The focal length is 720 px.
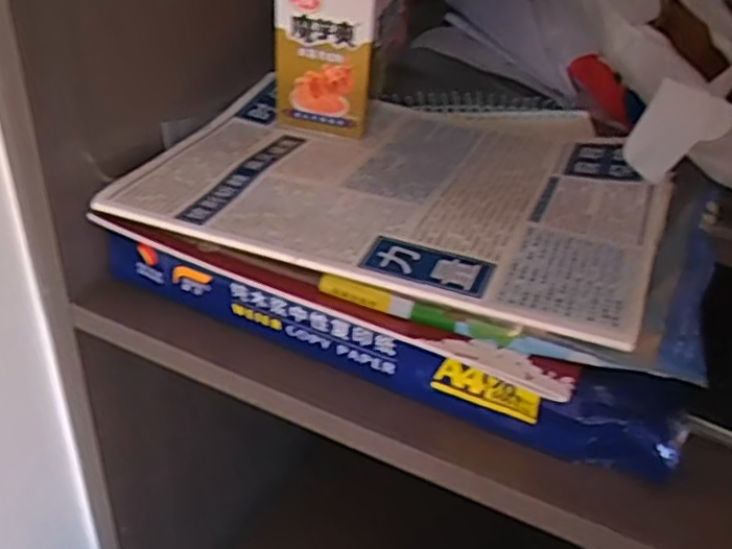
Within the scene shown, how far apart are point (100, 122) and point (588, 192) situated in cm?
28.7

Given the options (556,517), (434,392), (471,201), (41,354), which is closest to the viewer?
(556,517)

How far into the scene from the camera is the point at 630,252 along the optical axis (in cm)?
36.8

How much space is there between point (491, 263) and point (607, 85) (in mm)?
235

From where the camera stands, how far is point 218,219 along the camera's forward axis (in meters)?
0.392

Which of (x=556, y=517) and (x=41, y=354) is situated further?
(x=41, y=354)

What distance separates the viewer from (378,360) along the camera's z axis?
373mm

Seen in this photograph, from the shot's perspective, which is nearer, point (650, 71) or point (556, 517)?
point (556, 517)

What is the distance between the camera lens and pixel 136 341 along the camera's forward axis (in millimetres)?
420

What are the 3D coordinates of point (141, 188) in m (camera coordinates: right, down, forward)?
(-0.129, -0.050, 0.416)

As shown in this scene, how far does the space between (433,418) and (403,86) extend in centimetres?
33.6

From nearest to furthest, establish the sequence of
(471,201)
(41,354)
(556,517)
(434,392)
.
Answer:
(556,517) < (434,392) < (471,201) < (41,354)

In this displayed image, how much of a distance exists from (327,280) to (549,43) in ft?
0.996

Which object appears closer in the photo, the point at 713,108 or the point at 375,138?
the point at 713,108

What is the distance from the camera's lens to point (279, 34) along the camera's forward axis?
17.72 inches

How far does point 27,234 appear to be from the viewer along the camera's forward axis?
1.387 feet

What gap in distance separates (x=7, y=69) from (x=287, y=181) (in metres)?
0.155

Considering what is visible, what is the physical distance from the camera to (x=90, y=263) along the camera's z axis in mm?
425

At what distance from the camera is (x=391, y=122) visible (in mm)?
508

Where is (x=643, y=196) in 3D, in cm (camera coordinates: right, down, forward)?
(15.9, -4.5, 41.5)

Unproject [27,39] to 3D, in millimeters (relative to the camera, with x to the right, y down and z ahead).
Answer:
(-168, -117, 359)

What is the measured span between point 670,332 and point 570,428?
6.3 cm

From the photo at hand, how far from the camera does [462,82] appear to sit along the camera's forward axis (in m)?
0.576
